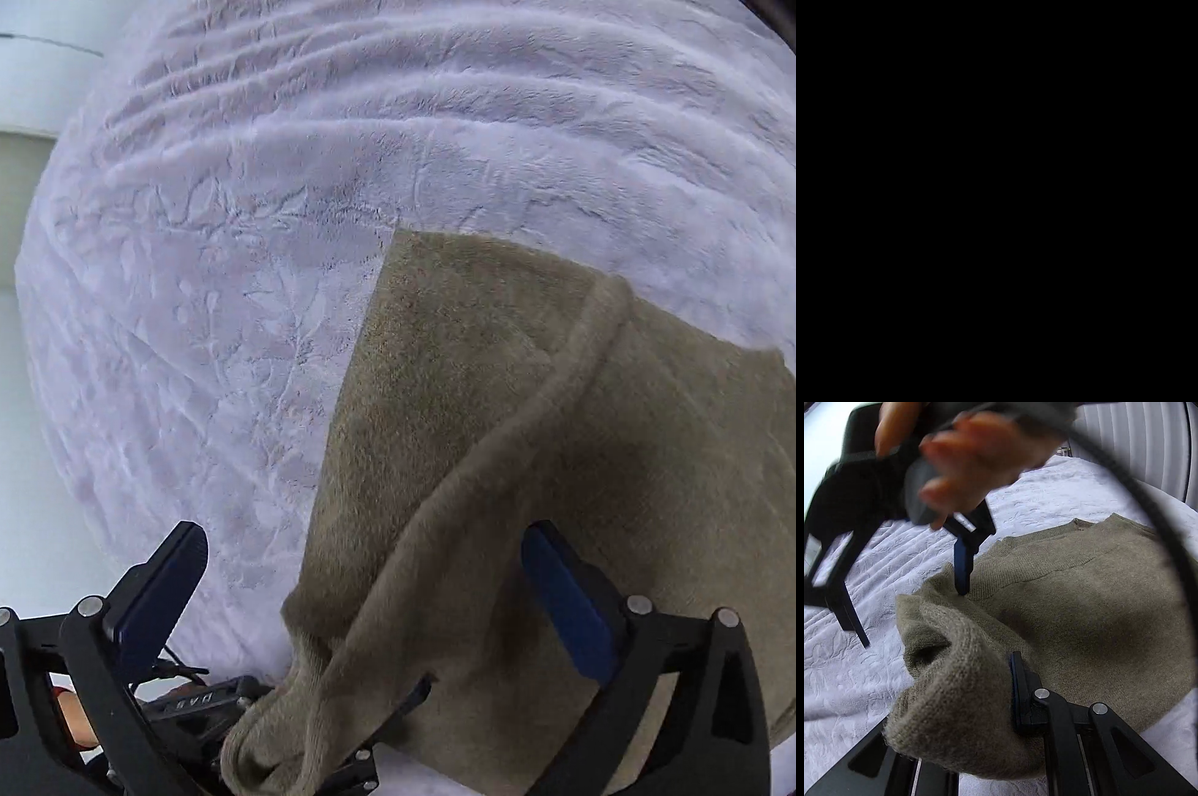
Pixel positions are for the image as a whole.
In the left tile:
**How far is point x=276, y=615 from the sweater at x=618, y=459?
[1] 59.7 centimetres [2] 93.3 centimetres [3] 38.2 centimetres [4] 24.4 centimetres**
[4] 24.4 centimetres

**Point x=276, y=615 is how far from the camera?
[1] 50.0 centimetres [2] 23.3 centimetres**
[2] 23.3 centimetres

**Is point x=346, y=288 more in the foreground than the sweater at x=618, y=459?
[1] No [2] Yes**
[1] No

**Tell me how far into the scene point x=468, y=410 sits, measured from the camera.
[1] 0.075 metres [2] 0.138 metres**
[2] 0.138 metres

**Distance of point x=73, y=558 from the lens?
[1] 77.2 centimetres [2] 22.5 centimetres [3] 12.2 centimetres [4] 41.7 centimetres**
[4] 41.7 centimetres

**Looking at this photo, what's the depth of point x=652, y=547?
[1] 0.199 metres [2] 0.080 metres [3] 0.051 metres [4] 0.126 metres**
[4] 0.126 metres

